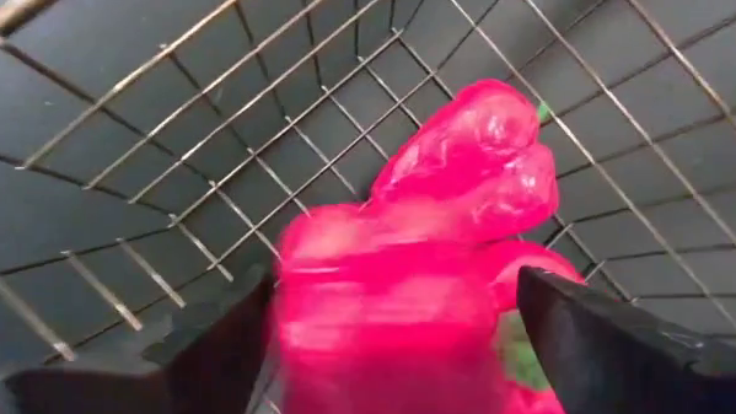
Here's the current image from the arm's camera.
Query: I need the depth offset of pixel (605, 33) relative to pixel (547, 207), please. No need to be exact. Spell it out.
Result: seventy-nine millimetres
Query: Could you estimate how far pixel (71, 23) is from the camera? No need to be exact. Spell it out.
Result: one hundred ninety-seven millimetres
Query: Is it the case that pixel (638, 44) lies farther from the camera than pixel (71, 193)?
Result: yes
